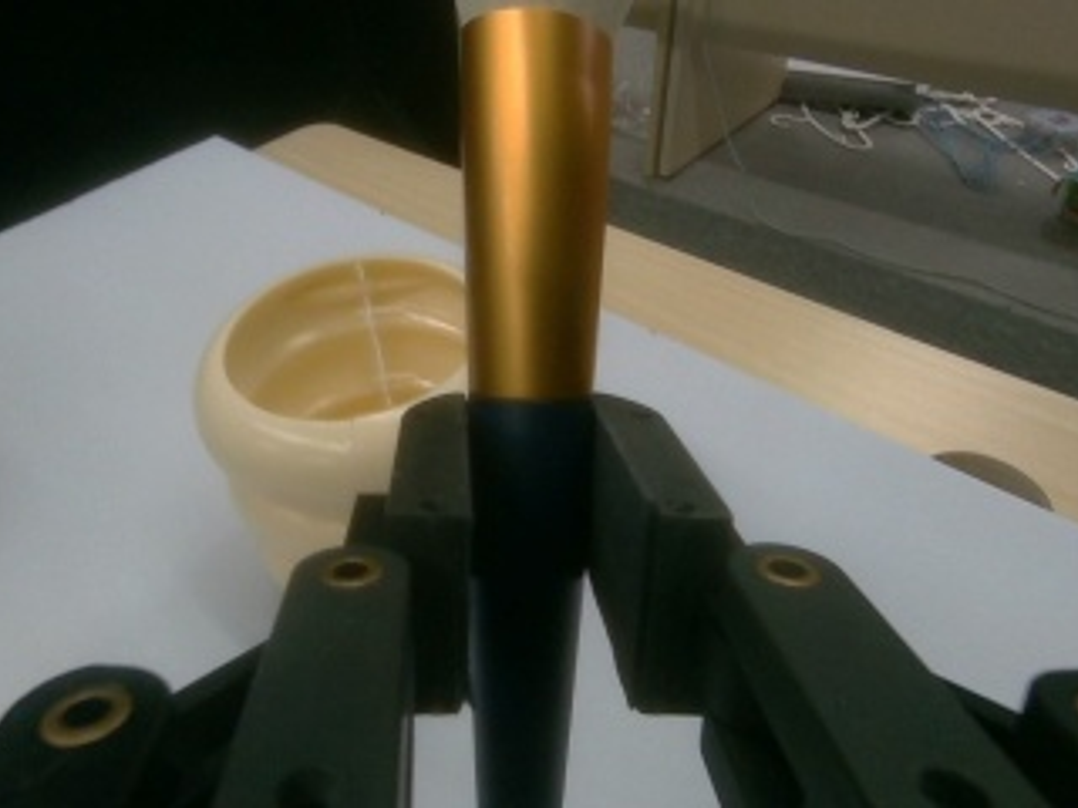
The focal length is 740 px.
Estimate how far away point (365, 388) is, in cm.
28.0
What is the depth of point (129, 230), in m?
0.47
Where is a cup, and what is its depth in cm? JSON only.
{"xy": [335, 348], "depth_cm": 27.2}
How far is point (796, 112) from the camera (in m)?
2.00
